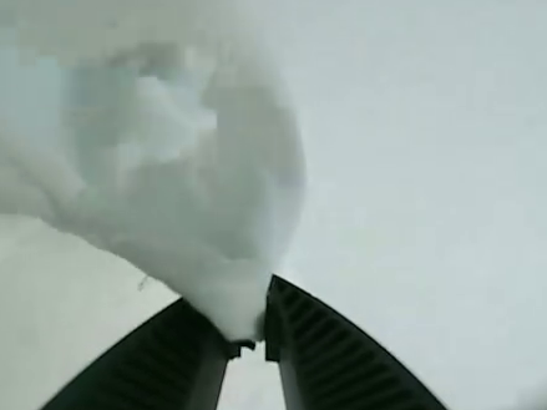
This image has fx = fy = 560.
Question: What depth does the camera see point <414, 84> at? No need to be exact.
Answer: 27 centimetres or so.

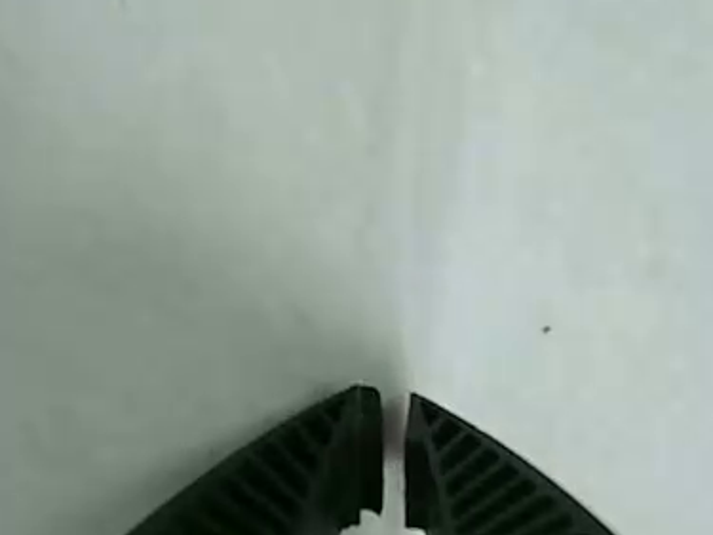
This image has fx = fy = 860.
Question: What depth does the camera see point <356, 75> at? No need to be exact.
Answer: 12 centimetres or so.

